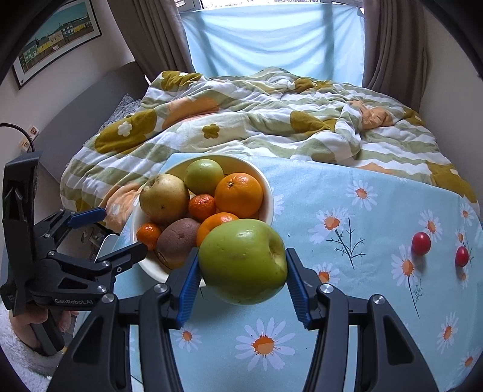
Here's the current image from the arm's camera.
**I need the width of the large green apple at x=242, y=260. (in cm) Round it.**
5

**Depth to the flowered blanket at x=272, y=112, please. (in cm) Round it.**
64

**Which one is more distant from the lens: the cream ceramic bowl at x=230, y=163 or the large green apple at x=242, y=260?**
cream ceramic bowl

